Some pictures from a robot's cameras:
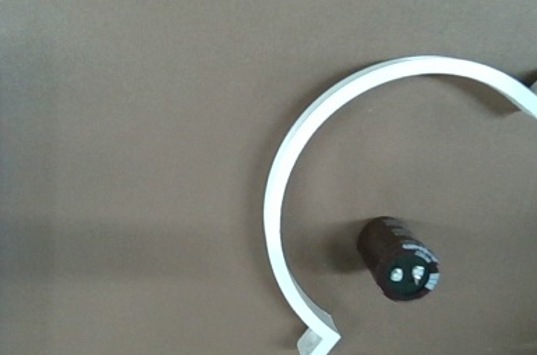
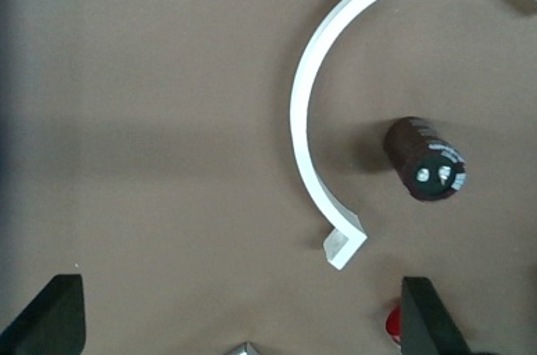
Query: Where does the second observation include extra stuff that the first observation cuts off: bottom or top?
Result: bottom
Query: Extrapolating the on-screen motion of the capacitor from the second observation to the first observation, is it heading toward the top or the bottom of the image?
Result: the bottom
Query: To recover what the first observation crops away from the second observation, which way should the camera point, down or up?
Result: down
